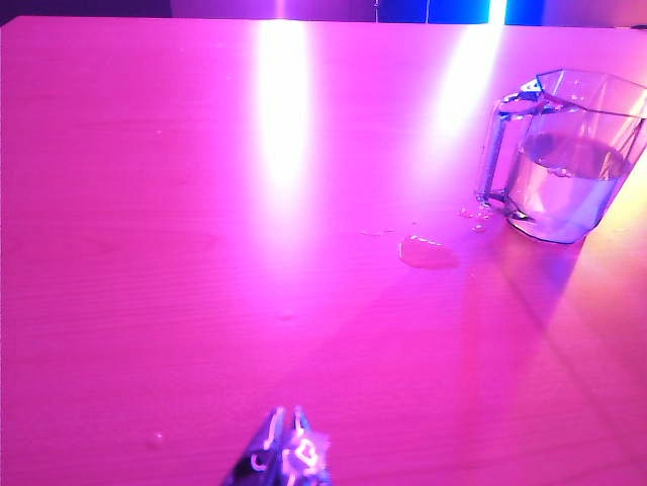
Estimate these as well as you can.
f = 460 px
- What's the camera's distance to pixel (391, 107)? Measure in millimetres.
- around 522 mm
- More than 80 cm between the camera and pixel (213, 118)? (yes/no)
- no
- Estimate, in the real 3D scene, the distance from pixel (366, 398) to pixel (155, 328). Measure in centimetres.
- around 12.3 cm
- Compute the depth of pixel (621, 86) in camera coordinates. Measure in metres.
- around 0.313 m
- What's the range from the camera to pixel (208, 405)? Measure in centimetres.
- around 22.2 cm
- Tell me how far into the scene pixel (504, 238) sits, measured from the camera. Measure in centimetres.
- around 33.7 cm
